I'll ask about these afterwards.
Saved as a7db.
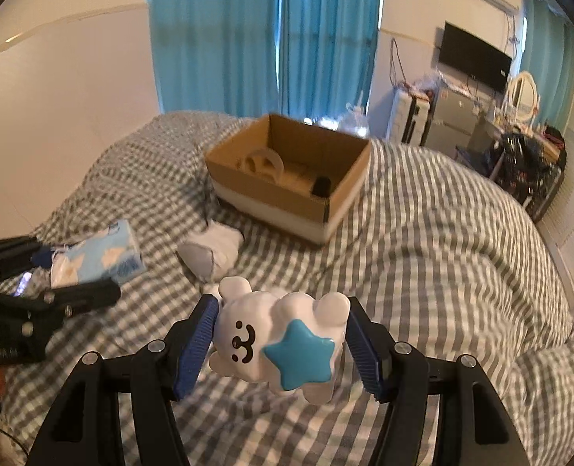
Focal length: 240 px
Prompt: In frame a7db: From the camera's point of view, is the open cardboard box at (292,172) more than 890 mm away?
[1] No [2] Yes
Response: [1] No

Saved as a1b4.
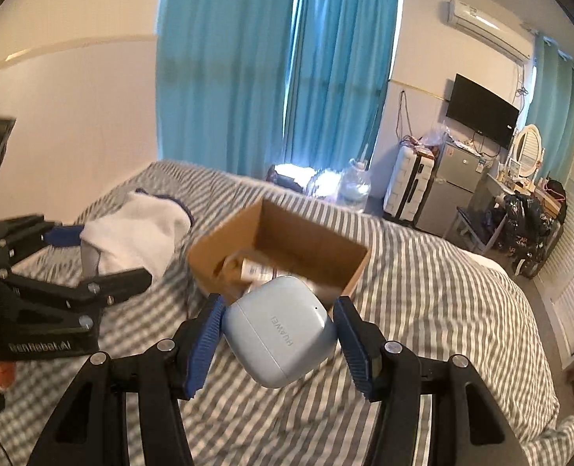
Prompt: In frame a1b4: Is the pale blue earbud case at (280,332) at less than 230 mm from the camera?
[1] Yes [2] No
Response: [1] Yes

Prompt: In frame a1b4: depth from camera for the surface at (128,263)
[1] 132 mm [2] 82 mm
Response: [1] 132 mm

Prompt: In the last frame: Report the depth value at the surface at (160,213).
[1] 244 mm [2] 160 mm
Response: [2] 160 mm

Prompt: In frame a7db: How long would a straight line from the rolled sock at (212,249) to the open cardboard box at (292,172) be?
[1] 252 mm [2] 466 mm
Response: [1] 252 mm

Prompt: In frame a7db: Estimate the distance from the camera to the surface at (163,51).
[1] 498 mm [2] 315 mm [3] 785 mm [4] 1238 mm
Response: [3] 785 mm

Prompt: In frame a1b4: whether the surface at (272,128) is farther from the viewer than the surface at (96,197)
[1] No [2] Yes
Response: [2] Yes

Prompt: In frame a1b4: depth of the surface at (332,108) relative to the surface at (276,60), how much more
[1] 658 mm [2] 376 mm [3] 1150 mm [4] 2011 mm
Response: [2] 376 mm

